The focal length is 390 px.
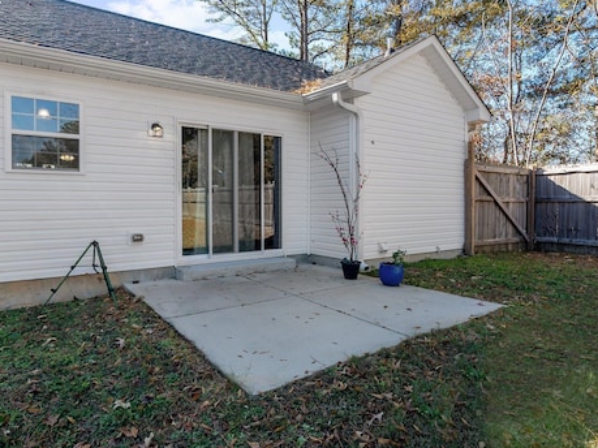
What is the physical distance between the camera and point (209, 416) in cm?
245

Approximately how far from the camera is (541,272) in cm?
685

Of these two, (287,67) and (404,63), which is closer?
(404,63)

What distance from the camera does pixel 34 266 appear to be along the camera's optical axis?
4.79 m

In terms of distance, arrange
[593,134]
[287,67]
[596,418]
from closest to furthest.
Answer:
1. [596,418]
2. [287,67]
3. [593,134]

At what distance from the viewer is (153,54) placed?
6.17 m

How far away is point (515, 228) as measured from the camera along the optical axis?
31.4ft

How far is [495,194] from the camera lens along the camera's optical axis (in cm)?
911

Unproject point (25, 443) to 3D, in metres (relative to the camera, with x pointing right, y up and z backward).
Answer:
(-1.59, -1.27, -2.17)

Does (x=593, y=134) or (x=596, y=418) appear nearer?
(x=596, y=418)

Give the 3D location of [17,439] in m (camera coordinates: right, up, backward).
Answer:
(-1.66, -1.27, -2.21)

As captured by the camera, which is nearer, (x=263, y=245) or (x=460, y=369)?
(x=460, y=369)

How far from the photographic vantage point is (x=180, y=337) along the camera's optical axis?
3636 millimetres

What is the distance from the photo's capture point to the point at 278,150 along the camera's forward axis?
6.91 meters

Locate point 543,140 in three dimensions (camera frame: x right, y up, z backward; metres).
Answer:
(8.46, 2.93, -13.95)

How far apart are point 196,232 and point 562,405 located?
16.2 ft

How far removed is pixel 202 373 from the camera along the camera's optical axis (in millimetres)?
2981

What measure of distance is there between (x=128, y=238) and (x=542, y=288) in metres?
5.98

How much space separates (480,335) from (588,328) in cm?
126

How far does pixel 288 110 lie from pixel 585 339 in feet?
17.3

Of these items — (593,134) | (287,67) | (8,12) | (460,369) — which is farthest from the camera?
(593,134)

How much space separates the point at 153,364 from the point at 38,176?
10.5ft

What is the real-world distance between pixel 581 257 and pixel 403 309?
6.33 meters
